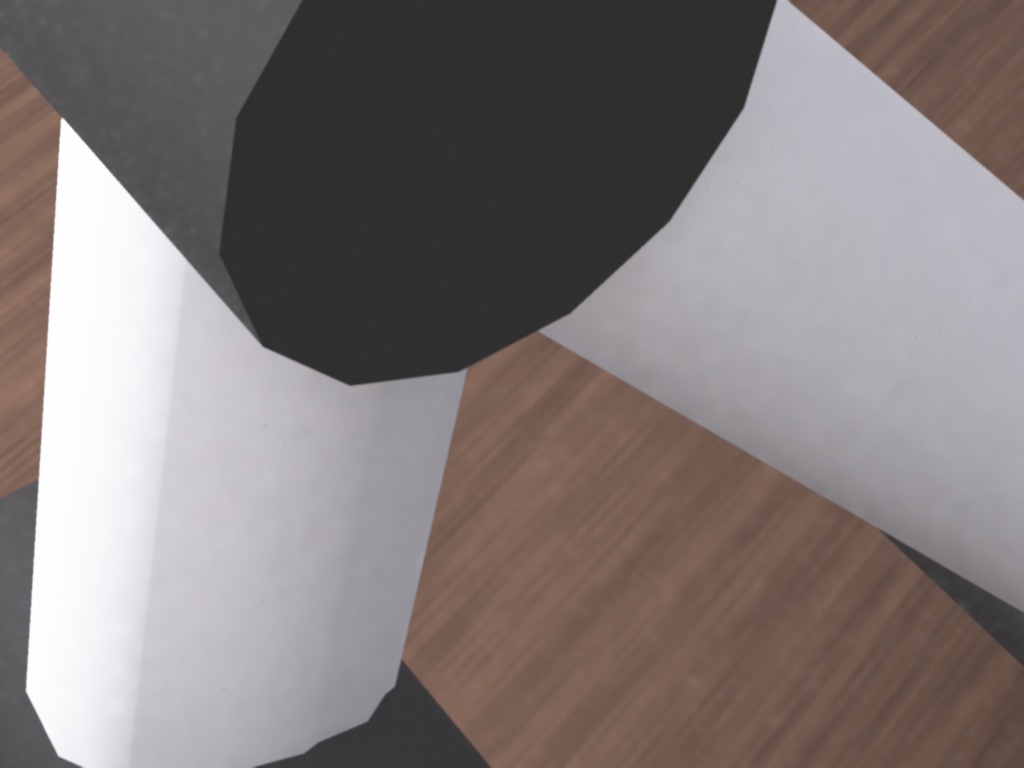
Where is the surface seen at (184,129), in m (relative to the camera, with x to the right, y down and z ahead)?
(-0.046, -0.036, 0.300)

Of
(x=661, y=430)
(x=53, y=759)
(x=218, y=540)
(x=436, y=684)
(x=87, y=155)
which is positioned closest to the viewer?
(x=87, y=155)

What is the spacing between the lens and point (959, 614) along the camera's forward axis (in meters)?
0.65

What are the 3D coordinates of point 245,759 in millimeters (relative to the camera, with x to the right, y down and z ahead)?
(-53, 75, 431)

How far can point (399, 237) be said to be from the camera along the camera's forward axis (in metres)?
0.32

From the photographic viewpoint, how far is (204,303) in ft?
1.17

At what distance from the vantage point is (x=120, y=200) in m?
0.35

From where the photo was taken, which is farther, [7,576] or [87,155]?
[7,576]

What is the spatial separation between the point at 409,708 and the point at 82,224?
0.15 meters

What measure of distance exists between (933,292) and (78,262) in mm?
163

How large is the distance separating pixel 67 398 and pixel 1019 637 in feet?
0.87

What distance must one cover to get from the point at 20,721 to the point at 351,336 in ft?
0.54

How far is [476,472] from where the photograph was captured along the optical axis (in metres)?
0.69

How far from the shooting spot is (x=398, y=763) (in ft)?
1.45

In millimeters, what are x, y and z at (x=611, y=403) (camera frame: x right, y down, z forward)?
(33, 6, 708)

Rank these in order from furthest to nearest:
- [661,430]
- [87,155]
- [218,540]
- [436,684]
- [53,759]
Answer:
[661,430] → [436,684] → [53,759] → [218,540] → [87,155]

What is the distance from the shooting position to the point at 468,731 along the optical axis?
0.62m

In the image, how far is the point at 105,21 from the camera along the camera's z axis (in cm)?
31.0

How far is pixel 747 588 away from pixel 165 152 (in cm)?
38.4

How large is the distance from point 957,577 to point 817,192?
0.20 metres

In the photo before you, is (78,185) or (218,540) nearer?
(78,185)

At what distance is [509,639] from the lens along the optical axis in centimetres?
64.4
